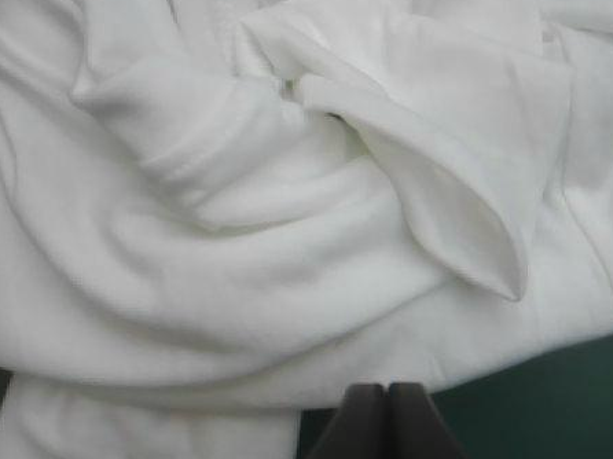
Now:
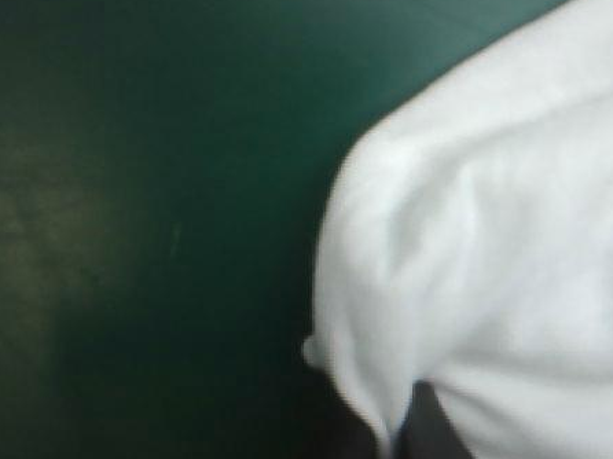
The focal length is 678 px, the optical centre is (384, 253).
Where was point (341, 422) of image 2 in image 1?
on the gripper
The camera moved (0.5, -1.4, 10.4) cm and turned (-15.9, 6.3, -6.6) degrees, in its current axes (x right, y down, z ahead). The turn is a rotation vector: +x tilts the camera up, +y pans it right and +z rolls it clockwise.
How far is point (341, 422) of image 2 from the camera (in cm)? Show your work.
Match in image 1: it moves with the camera, so can't triangulate
Estimated depth ≈ 10.0 cm
